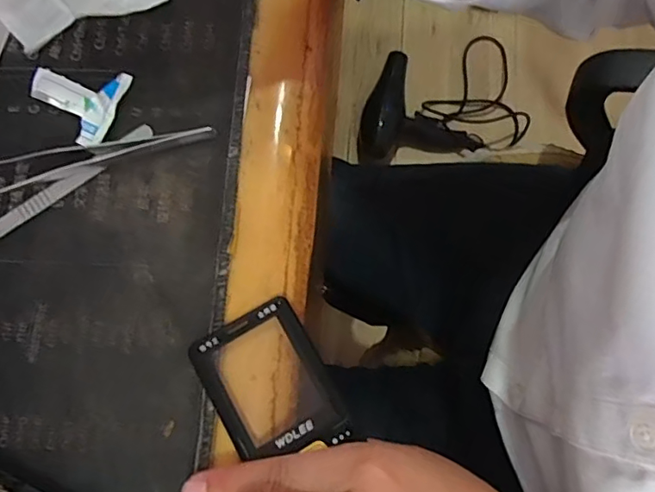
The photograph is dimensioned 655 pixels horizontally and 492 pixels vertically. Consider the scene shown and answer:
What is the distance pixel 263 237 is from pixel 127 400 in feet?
0.340

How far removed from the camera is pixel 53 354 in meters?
0.273

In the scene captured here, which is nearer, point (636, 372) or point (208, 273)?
point (636, 372)

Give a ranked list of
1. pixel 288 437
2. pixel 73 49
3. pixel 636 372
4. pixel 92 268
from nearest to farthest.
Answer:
pixel 636 372
pixel 288 437
pixel 92 268
pixel 73 49

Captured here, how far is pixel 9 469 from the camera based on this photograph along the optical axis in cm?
25.5

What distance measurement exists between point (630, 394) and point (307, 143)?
7.82 inches

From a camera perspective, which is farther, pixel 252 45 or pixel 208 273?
pixel 252 45

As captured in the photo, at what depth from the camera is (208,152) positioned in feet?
0.962

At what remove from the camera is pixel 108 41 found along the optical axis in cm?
31.4

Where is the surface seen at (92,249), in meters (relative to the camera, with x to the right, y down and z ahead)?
(-0.122, 0.002, 0.285)

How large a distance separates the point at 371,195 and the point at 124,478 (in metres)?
0.371

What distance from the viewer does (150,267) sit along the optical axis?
281mm

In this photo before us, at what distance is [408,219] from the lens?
56.0 cm

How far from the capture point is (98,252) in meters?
0.285

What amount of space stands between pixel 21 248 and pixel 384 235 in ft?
1.153

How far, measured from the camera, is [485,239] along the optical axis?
0.546 meters

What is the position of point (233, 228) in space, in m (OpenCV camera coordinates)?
(-0.049, -0.009, 0.284)

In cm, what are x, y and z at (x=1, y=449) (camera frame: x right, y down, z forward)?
(-15.5, 9.7, 26.2)

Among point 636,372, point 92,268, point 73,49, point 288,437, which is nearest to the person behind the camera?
point 636,372

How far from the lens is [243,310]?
275mm

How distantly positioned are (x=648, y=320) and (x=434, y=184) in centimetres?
37.8

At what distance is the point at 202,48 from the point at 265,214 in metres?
0.106
